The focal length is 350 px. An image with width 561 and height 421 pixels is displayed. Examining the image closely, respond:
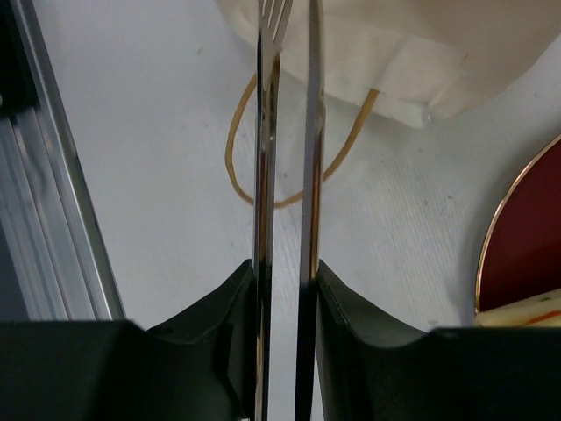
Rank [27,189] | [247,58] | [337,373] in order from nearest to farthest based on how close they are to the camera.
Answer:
[337,373] < [247,58] < [27,189]

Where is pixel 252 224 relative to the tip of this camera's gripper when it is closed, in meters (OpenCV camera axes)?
(-0.029, -0.010, 0.152)

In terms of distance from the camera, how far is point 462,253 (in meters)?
0.27

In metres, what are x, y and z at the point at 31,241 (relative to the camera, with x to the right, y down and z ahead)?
(-0.254, 0.025, 0.339)

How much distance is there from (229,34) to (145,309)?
0.26 metres

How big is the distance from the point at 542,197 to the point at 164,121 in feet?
1.03

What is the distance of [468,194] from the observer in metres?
0.27

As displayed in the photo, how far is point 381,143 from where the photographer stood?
10.98 inches

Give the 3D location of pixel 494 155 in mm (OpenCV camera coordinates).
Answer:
(160, -47, 264)

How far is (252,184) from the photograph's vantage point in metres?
0.30

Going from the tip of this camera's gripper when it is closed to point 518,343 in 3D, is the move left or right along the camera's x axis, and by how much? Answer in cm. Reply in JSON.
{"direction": "right", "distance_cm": 2.4}

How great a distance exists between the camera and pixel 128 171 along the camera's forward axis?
32.1cm

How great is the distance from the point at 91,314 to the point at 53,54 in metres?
0.26

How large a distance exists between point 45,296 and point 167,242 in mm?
144

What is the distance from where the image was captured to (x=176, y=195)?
31.3 cm

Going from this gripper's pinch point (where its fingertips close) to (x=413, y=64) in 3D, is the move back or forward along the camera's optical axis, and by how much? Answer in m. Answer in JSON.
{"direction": "forward", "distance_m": 0.054}

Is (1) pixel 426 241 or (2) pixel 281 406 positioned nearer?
(1) pixel 426 241

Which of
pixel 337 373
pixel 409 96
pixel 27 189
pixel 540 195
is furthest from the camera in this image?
pixel 27 189

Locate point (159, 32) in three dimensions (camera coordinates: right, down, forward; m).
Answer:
(-0.117, -0.167, 0.310)

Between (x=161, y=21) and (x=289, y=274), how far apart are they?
255 mm

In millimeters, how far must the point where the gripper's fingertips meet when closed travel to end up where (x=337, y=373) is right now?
76

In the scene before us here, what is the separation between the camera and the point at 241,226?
303 millimetres

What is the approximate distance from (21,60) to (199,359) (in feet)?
1.35

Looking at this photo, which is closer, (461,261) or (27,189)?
(461,261)

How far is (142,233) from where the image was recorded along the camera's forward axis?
1.052 ft

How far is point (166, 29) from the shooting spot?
1.014ft

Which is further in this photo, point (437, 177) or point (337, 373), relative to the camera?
point (437, 177)
